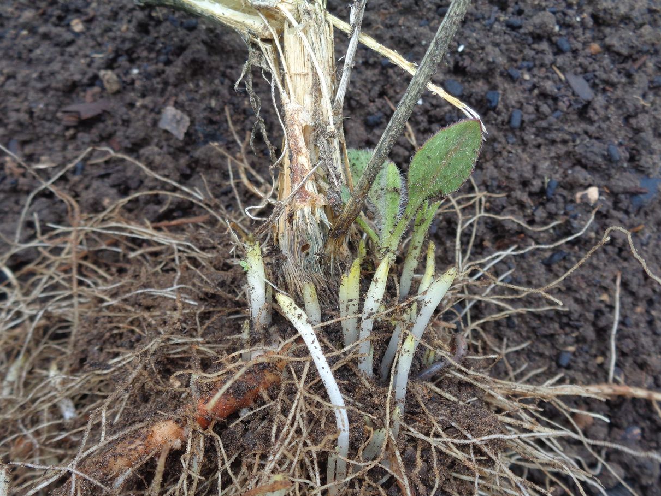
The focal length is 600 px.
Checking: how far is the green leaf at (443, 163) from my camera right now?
19.5 cm.
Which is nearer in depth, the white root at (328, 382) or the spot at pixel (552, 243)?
The white root at (328, 382).
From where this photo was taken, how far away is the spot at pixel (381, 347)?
21.7 cm.
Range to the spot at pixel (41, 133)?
28.6 cm.
